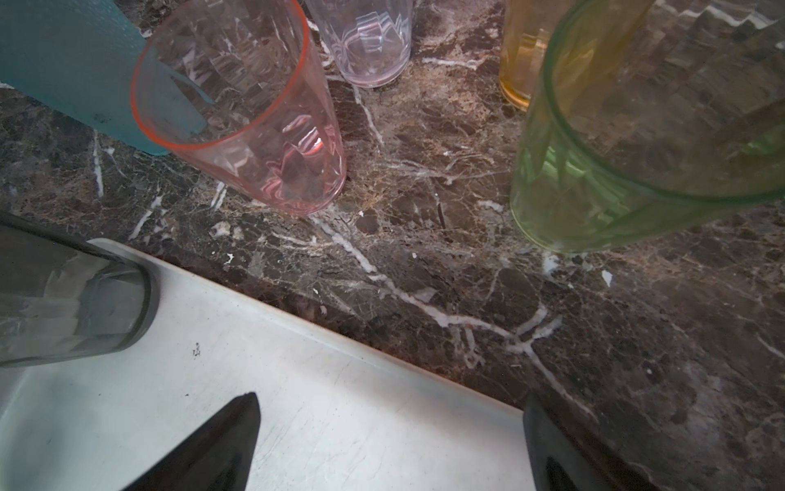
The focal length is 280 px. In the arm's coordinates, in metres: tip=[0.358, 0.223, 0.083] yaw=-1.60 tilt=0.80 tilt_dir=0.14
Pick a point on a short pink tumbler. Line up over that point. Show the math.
Short pink tumbler: pixel (230, 94)
Going straight down, the gripper lands at: (405, 387)
Gap right in the picture ≈ -0.093 m
Gap up in the picture ≈ 0.152 m
Picture right, in the arm's axes = (cos(yaw), sin(yaw)) = (cos(-1.60), sin(-1.60)) = (-0.029, -1.000)
Picture up, in the arm's axes = (-sin(yaw), cos(yaw)) = (1.000, -0.029)
Move = gap right * picture right + gap up * picture up = -0.093 * (-0.029, -1.000) + 0.152 * (1.000, -0.029) = (0.155, 0.089) m
New position = tip + move = (0.358, 0.223) + (0.155, 0.089) = (0.513, 0.312) m
Distance to move = sqrt(0.155^2 + 0.089^2) = 0.179 m
Lined up to begin with (within 0.02 m)? 0.179 >= 0.02, so no
